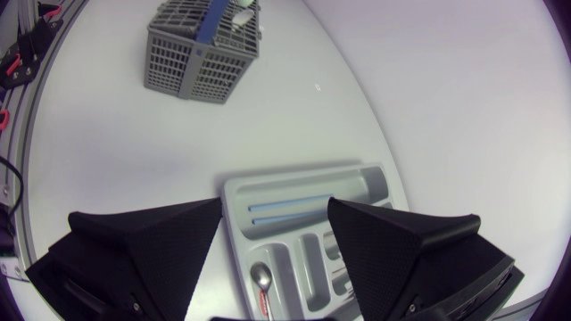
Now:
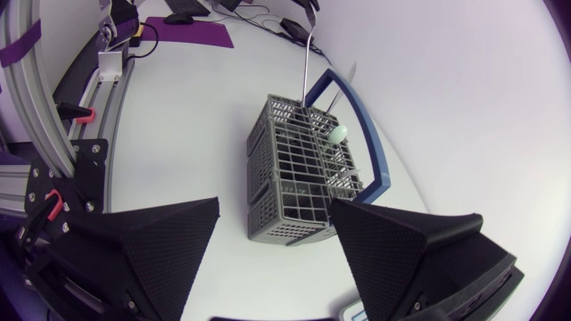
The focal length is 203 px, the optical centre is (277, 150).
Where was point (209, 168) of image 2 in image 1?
[133, 36]
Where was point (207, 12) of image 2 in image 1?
out of view
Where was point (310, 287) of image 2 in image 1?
[195, 147]
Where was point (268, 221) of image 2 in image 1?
[148, 45]
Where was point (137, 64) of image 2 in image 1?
out of view
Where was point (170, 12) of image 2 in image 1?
out of view
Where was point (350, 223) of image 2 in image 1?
on the gripper
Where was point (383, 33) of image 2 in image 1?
out of view
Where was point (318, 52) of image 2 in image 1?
out of view
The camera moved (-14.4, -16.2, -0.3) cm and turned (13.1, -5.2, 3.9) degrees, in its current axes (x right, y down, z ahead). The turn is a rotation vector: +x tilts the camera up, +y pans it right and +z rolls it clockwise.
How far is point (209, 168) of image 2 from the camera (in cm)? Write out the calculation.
Same point in image 1: (133, 36)
Lens distortion: too large to triangulate
Estimated depth ≈ 33.8 cm
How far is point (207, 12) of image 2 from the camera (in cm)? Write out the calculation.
Same point in image 1: out of view, so can't triangulate
Estimated depth ≈ 74.2 cm
